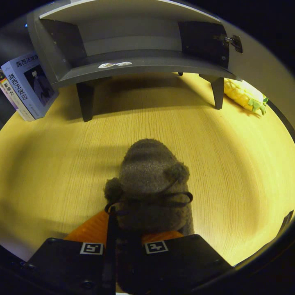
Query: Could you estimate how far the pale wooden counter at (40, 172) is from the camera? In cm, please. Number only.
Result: 19.8
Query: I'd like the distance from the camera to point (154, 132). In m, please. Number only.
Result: 0.257
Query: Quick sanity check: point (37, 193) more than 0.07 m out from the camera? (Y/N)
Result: Y
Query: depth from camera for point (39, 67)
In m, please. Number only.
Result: 0.246
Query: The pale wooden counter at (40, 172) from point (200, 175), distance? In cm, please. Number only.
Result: 29.5
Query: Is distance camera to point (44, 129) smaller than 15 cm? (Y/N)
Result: N
